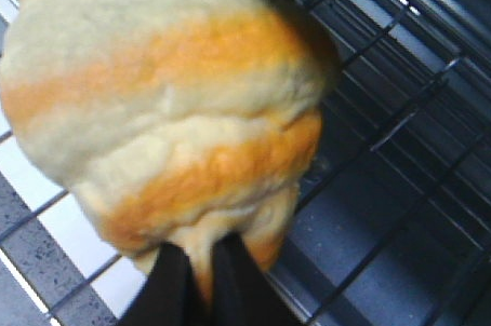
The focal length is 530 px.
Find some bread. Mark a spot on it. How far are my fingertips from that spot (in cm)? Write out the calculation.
Where the fingertips would meet: pixel (208, 276), depth ≈ 11.7 cm
Bread: pixel (163, 73), depth ≈ 10.9 cm
Forward = object depth - fingertip depth = 10.9 - 11.7 = -0.8 cm
Right of the fingertips ≈ -0.9 cm
Down from the fingertips ≈ -4.4 cm
Straight-line distance = sqrt(forward^2 + right^2 + down^2) = sqrt((-0.8)^2 + (-0.9)^2 + (-4.4)^2) = 4.6 cm
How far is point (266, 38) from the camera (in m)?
0.12
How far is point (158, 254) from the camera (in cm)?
10.4
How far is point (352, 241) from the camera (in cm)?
21.3
